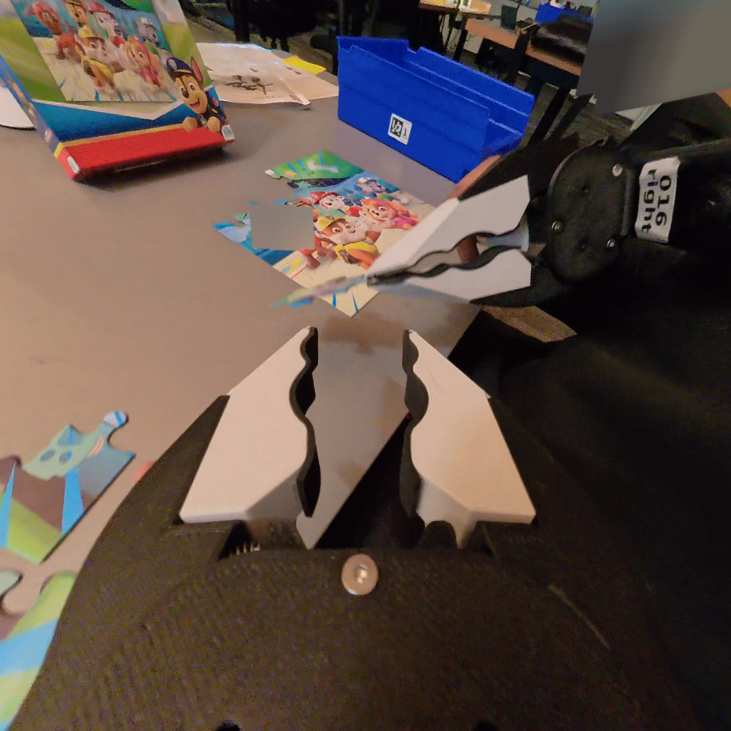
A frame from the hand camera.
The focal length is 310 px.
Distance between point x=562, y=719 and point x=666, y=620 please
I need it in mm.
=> 155
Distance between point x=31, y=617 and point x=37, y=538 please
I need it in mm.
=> 33
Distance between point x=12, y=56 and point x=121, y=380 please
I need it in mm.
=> 289
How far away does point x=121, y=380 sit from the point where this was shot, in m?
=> 0.204
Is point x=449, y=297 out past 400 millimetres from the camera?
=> Nope
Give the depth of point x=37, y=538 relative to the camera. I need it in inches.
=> 5.9
